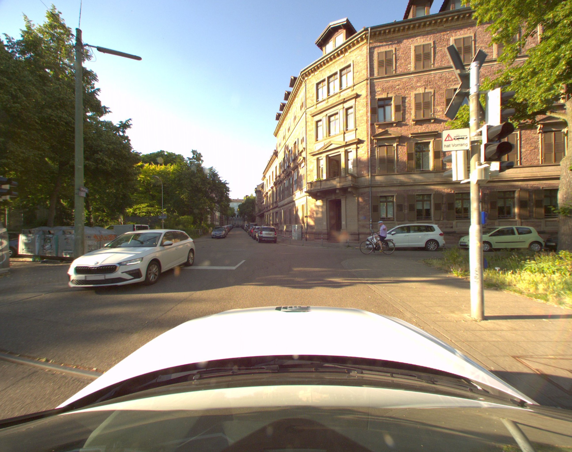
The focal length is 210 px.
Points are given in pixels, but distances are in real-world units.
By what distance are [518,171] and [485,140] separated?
17942mm

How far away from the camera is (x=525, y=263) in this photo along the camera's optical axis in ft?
19.0

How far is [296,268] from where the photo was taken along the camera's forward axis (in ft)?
23.4

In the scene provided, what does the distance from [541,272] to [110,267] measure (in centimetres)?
1030

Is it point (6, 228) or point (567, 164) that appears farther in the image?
point (567, 164)

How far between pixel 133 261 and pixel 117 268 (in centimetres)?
36

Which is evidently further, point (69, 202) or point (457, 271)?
point (69, 202)

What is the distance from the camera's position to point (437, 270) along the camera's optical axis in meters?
6.84

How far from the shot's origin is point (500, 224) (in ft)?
41.1

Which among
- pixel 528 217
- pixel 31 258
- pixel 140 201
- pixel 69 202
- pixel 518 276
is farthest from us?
pixel 140 201

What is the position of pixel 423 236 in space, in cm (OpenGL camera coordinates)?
(796, -67, -1274)

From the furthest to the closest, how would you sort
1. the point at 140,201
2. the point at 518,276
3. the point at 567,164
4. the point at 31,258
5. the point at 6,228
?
the point at 140,201 > the point at 31,258 > the point at 567,164 > the point at 6,228 > the point at 518,276

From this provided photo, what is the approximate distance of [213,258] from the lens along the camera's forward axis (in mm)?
9127

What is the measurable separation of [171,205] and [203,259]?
91.3ft

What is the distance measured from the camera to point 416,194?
16.5 metres

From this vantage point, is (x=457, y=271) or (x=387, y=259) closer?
(x=457, y=271)

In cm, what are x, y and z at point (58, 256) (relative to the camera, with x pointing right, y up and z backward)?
(-1084, -149, -1003)

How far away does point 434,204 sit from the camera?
1622cm

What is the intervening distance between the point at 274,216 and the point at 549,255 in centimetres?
3445

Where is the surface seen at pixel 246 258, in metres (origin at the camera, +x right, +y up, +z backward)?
(-1.82, -1.40, -8.90)

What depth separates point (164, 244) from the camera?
6.40 m

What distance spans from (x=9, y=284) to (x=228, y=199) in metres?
33.2

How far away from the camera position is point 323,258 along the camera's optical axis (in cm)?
910
